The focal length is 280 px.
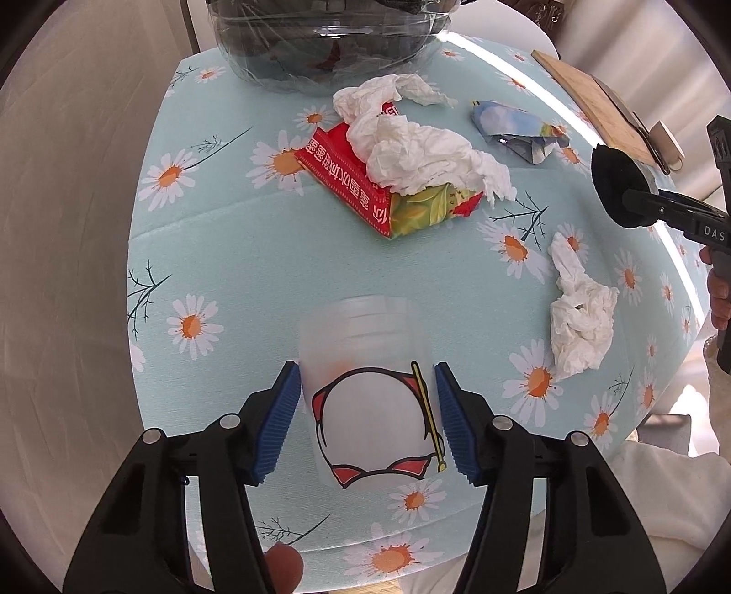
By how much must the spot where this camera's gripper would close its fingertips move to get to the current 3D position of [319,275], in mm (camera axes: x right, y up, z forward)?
(-27, 48, 37)

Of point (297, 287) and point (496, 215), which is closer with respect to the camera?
point (297, 287)

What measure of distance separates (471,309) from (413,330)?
0.084 metres

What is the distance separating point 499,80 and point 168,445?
1.469 feet

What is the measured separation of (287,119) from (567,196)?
0.885 feet

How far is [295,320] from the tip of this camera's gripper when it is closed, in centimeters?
5.4

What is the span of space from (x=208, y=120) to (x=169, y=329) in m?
0.189

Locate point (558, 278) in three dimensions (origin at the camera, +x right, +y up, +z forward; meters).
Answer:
(0.144, 0.014, 0.173)

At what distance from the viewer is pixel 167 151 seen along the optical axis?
0.181 meters

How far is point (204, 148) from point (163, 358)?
16.9 centimetres

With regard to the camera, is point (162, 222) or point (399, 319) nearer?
point (399, 319)

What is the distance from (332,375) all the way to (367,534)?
0.130 meters

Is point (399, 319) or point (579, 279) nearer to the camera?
point (399, 319)

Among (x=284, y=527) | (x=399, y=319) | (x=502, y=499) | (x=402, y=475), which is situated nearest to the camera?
(x=502, y=499)

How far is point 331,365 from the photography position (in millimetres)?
95

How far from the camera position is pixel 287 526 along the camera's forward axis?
128mm

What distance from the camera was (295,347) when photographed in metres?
0.156

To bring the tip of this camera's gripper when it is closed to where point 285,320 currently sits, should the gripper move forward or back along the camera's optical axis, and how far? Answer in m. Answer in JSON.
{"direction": "forward", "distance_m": 0.029}

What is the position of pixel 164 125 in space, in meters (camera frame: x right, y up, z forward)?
(-0.200, 0.172, 0.188)

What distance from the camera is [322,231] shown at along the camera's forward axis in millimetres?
175

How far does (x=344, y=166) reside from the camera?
0.514ft

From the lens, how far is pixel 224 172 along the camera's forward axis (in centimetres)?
17.9

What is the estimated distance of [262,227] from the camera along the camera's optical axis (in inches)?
6.75

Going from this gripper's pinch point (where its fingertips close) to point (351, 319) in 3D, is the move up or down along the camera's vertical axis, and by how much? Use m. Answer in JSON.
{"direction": "up", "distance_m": 0.027}

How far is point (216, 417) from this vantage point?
141 millimetres

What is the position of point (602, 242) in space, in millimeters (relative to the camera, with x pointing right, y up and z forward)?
(240, 55, 205)

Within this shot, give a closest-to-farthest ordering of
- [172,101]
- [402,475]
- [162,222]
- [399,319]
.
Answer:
[402,475]
[399,319]
[162,222]
[172,101]
